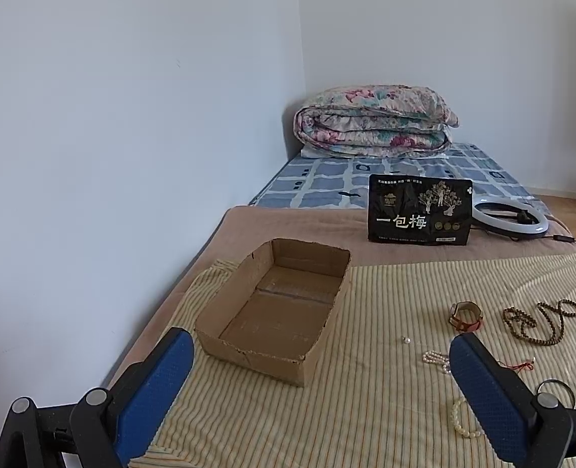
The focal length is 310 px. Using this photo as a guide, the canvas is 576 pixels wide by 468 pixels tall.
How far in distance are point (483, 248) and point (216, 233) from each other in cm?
65.2

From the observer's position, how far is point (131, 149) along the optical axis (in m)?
0.487

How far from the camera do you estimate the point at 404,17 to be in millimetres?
1358

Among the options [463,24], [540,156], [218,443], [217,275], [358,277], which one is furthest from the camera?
[540,156]

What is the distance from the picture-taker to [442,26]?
4.341 ft

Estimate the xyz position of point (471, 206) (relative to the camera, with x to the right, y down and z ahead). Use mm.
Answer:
(401, -64, 596)

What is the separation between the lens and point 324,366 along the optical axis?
1.326 feet

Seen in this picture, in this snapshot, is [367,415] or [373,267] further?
[373,267]

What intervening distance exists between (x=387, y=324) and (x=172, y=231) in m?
0.463

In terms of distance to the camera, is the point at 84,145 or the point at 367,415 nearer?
the point at 367,415

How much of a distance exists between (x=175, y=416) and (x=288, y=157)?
1304 millimetres

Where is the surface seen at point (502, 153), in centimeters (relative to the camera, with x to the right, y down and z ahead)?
(133.7, -52.7, 157.5)

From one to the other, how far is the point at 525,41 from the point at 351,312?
77.67 inches

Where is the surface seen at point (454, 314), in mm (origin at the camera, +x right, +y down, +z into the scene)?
(261, 126, 427)

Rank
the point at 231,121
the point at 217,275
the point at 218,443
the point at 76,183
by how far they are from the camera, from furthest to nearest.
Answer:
1. the point at 231,121
2. the point at 217,275
3. the point at 76,183
4. the point at 218,443

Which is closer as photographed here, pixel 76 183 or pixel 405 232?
pixel 76 183

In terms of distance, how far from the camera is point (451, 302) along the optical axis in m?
0.473

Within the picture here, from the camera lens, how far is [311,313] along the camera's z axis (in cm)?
49.2

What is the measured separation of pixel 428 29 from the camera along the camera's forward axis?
1.357 meters

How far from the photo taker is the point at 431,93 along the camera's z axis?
116.4 centimetres

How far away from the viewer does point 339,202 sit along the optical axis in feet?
3.010

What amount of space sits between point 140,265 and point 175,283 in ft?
0.415

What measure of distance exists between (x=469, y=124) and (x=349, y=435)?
6.089 feet
